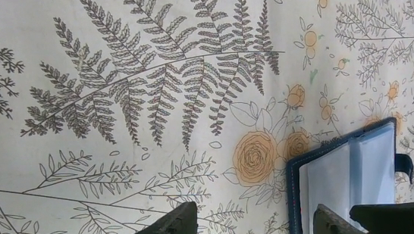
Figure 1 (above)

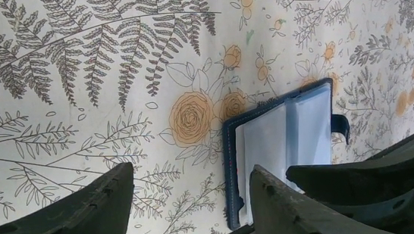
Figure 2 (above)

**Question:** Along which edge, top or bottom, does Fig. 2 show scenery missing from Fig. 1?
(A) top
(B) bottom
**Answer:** (B)

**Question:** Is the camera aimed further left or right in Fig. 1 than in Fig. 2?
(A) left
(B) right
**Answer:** (A)

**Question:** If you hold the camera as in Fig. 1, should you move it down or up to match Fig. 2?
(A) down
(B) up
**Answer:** (A)

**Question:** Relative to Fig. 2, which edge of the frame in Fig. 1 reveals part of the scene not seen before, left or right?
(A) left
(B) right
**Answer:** (A)

